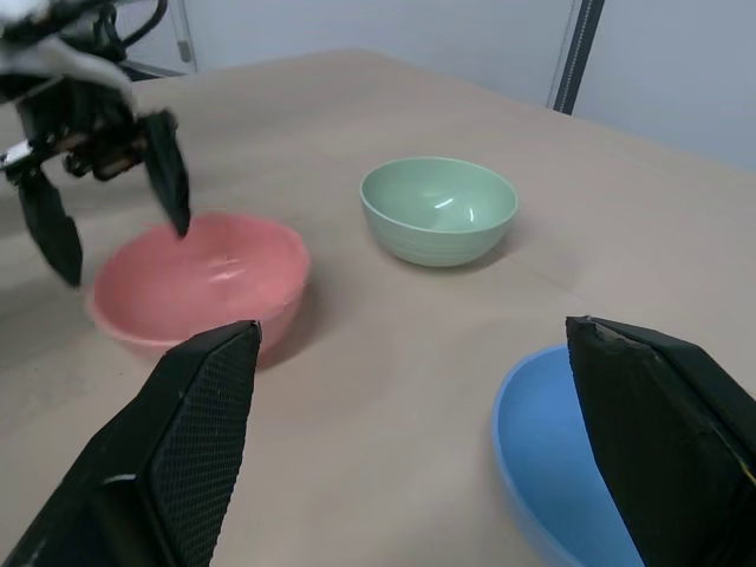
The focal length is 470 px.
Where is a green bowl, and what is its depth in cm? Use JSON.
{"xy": [437, 212], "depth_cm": 43.8}
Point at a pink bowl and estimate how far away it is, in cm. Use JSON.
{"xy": [167, 288], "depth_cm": 31.9}
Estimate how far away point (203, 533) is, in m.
0.07
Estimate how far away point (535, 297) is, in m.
0.36
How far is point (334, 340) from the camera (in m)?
0.31
